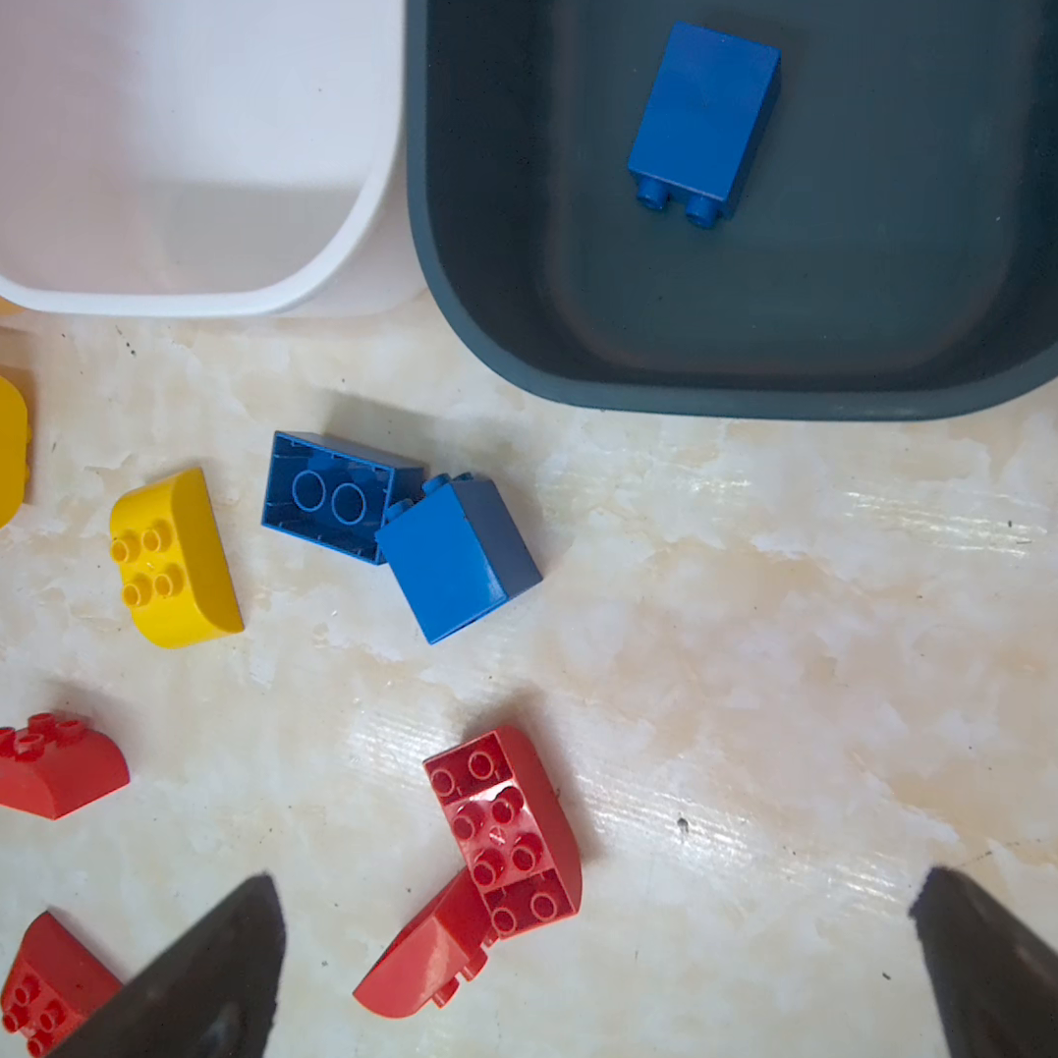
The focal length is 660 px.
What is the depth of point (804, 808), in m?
0.21
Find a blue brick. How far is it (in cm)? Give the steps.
Position in the image: (705, 125)
Edges: (645, 106), (753, 143)
Apparent span = sqrt((753 - 645)^2 + (143 - 106)^2) = 114 px
Physical span ≈ 3.2 cm
Distance from the camera = focal length * physical span / apparent span = 660 * 3.2 / 114 = 18.5 cm
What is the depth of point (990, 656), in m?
0.20
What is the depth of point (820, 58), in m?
0.19
